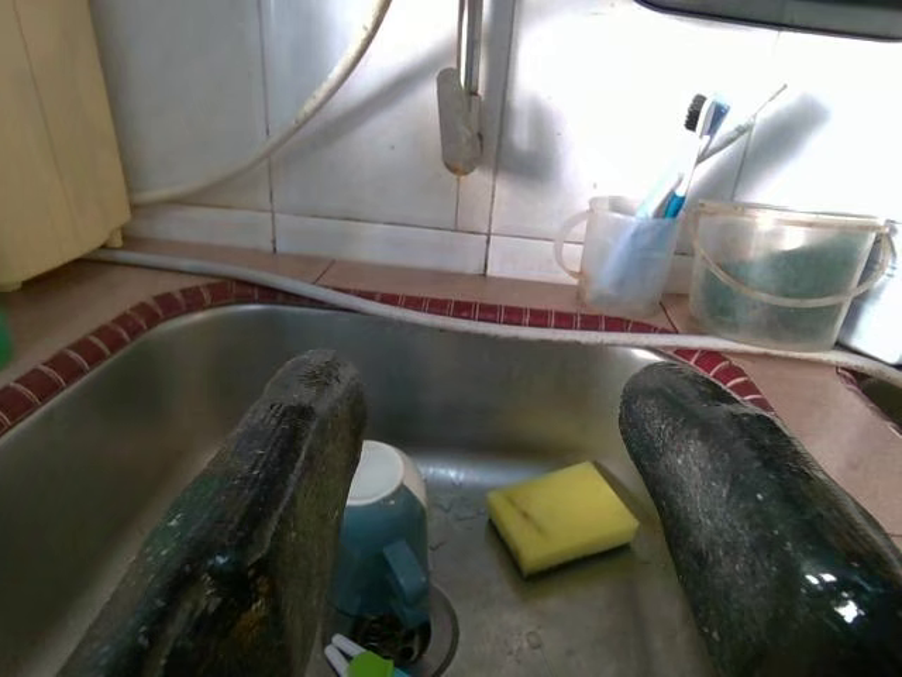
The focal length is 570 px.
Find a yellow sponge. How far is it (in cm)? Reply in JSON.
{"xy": [563, 516], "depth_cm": 42.5}
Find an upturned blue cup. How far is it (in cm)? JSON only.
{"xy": [384, 522], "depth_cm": 33.4}
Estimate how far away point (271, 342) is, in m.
0.445
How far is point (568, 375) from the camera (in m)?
0.434
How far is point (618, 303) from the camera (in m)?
0.435
